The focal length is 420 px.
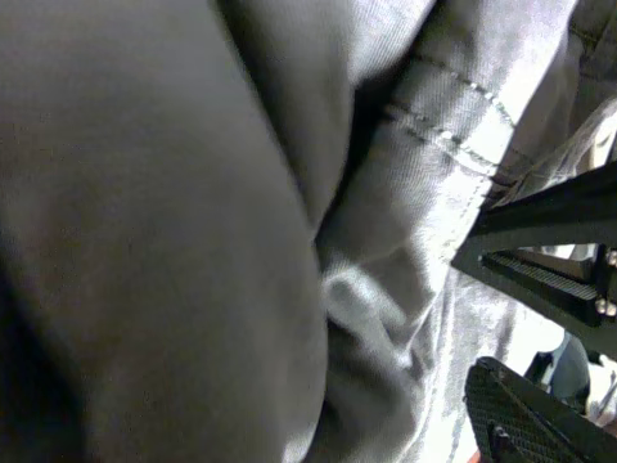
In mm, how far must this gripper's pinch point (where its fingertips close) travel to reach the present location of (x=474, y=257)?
103

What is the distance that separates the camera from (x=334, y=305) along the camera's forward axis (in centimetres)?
12.5

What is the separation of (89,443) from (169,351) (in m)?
0.017

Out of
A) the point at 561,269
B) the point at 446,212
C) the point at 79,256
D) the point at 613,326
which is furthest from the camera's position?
the point at 561,269

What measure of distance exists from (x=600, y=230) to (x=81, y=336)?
0.153 meters

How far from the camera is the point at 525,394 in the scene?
0.072 m

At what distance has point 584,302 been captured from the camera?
0.523 feet

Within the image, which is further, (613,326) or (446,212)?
(613,326)

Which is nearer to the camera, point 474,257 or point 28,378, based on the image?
point 28,378

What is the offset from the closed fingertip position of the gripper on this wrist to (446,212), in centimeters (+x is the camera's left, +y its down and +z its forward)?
(-3.7, -4.0, 2.9)

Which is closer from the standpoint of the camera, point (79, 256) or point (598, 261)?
point (79, 256)

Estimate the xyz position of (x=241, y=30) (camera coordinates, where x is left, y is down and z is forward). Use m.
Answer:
(0.014, -0.041, 0.086)

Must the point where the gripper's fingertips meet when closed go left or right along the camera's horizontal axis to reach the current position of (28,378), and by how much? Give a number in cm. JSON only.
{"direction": "left", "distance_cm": 4.9}

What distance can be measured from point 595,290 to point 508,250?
3.7 centimetres

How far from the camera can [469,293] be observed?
0.190 m

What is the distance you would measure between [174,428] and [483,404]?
0.065m

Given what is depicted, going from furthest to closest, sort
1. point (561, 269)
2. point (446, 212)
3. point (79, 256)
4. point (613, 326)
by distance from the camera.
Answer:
point (561, 269), point (613, 326), point (446, 212), point (79, 256)

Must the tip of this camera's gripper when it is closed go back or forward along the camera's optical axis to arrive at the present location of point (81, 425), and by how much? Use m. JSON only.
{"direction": "back", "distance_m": 0.030}

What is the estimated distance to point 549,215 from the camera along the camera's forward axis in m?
0.150

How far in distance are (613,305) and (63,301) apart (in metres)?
0.171

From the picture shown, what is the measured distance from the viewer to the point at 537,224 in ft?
0.494

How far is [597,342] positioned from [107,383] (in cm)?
16.7

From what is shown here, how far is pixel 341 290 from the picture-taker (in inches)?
4.89

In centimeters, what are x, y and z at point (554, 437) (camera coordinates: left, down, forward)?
(-3.8, 3.2, 6.2)

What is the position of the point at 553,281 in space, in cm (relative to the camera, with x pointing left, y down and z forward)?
(-10.1, 2.0, 16.5)

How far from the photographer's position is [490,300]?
0.198 meters

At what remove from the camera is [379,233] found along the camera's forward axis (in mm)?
120
